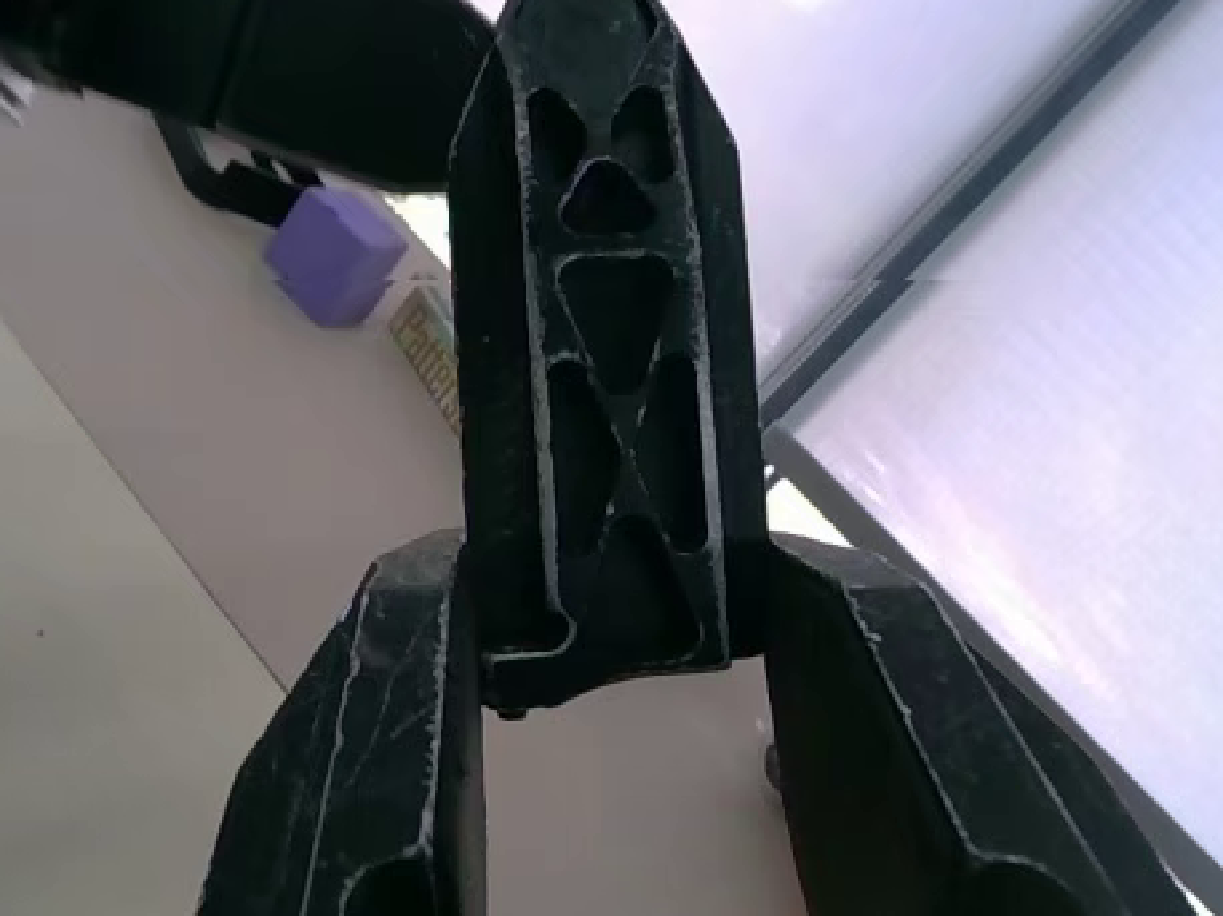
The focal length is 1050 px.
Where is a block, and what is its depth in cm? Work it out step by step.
Pixel: (335, 255)
Endpoints: (284, 220), (386, 288)
Apparent span = sqrt((386 - 284)**2 + (288 - 220)**2) = 123 px
Real span ~ 6.6 cm
Depth = focal length * real span / apparent span = 1050 * 6.6 / 123 = 56.3 cm
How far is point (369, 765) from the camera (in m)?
0.064
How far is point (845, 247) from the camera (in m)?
0.831
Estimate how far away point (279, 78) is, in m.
0.138
